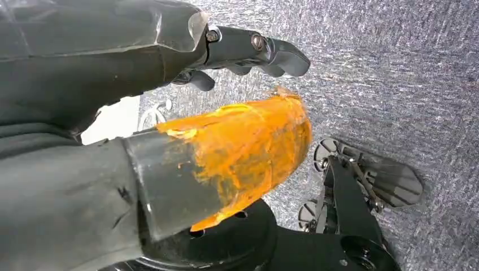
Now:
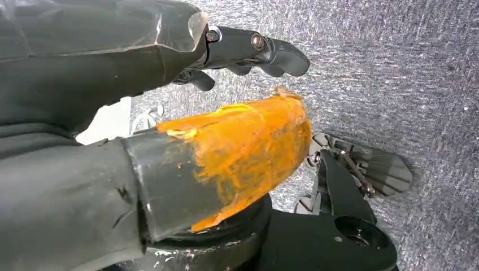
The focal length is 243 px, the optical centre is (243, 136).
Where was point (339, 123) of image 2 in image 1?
[349, 130]
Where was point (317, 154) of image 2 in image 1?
[324, 160]
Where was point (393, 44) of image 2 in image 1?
[410, 50]
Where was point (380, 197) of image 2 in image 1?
[387, 208]
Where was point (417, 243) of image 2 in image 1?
[423, 256]
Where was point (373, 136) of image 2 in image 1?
[383, 145]
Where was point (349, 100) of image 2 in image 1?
[361, 106]
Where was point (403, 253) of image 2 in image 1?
[408, 265]
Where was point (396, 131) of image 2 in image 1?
[408, 141]
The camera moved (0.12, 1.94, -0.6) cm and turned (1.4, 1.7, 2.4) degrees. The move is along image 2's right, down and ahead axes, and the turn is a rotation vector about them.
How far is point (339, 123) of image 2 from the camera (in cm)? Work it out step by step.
In image 1: (349, 130)
Lens distortion: small
With the camera's turn undone = (349, 130) rotated by (-1.4, -1.7, -2.4) degrees = (340, 132)
Shift in y = 132 - 123 = 9 px, too small to triangulate
Depth ~ 61.3 cm
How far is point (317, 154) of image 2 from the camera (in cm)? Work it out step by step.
In image 1: (324, 160)
Lens distortion: small
With the camera's turn undone = (324, 160) rotated by (-1.4, -1.7, -2.4) degrees = (317, 163)
Shift in y = 163 - 154 = 9 px, too small to triangulate
Depth ~ 60.8 cm
